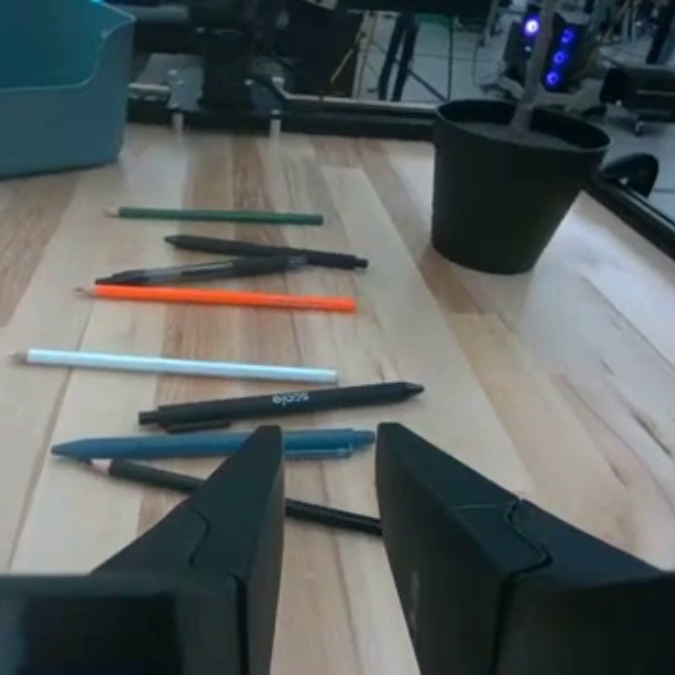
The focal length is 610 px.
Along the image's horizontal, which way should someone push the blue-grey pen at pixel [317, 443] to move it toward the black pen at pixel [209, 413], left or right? left
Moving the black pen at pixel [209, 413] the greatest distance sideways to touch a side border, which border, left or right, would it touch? right
